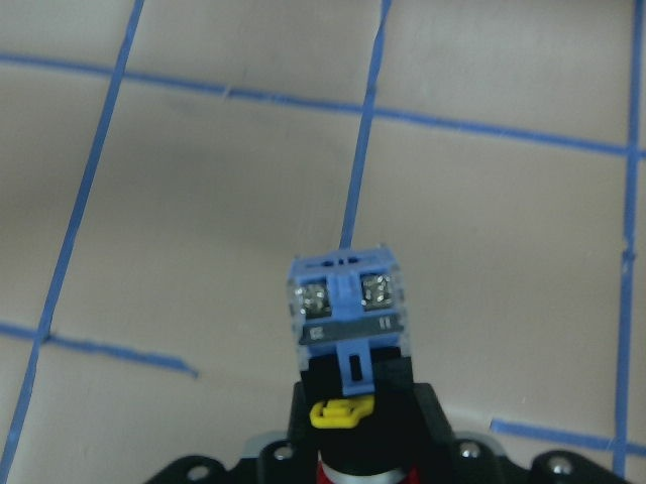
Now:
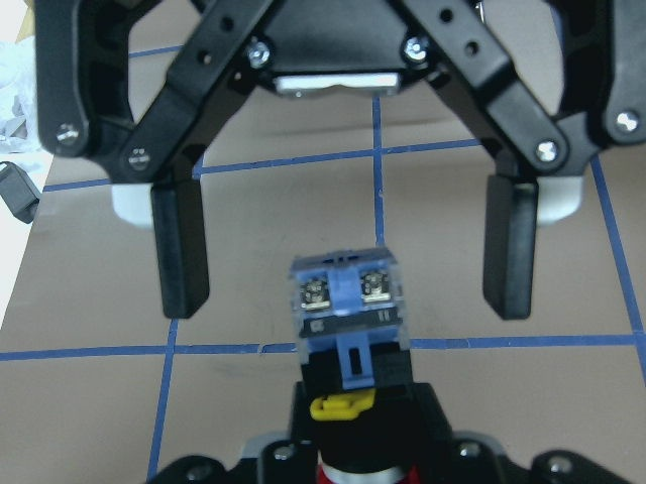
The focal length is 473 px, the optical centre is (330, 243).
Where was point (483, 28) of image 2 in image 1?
moved
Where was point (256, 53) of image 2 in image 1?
moved
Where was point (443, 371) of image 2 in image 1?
[437, 114]
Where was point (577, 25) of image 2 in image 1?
moved
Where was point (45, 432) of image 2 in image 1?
out of view
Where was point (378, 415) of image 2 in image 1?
moved
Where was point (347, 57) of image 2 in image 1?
moved
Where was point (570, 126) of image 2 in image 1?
moved
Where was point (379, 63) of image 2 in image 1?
moved
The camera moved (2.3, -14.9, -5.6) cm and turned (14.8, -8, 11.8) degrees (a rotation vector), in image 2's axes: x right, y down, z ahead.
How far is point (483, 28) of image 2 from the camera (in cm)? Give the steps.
Same point in image 1: it moved, so can't triangulate
Depth ≈ 11.4 cm
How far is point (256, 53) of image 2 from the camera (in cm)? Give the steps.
Same point in image 1: it moved, so can't triangulate
Depth ≈ 11.9 cm
